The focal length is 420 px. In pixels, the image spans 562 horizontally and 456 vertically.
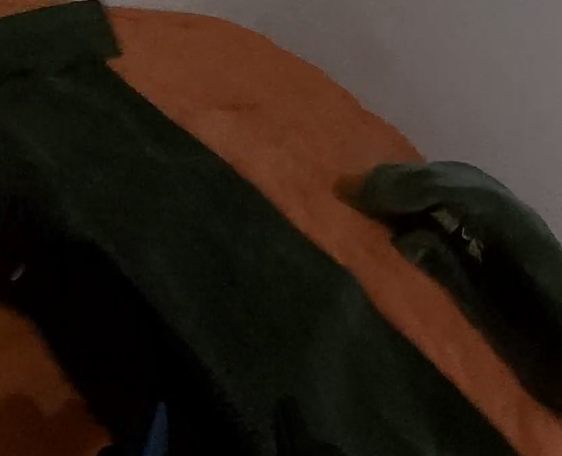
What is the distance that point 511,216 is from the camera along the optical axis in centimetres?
42.5

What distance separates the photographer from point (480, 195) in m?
0.431

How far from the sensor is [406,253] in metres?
0.433

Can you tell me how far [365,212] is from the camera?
1.503 ft

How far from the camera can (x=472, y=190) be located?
0.434 meters

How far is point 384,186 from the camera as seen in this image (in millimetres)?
455

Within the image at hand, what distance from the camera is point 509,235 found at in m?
0.415
